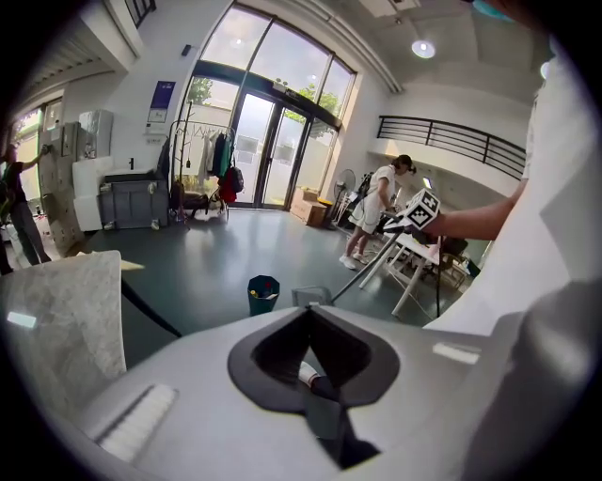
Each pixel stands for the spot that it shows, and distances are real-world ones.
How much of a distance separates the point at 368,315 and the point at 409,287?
49.1cm

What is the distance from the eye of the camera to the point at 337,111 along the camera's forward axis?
2925 mm

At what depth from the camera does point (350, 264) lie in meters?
1.963

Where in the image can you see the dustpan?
(309, 297)

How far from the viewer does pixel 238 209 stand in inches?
109.80

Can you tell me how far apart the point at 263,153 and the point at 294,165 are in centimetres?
77.8

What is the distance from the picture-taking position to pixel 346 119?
9.558 feet

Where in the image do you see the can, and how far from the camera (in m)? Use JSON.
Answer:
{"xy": [263, 293], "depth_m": 0.989}

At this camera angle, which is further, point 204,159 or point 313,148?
point 313,148

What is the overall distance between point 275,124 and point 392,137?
10.776ft

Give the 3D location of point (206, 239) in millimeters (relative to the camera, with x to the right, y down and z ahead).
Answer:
(-1246, -8, 1621)

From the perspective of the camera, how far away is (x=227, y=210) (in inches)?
90.79

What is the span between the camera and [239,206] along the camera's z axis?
2825 millimetres

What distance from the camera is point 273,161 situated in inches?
107.84

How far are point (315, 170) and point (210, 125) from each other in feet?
8.273

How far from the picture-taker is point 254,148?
241.7cm

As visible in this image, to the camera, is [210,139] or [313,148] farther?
[313,148]

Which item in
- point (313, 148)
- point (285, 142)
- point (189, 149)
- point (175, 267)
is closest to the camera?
point (175, 267)

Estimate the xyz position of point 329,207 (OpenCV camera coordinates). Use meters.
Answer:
(0.679, -0.838, 3.549)
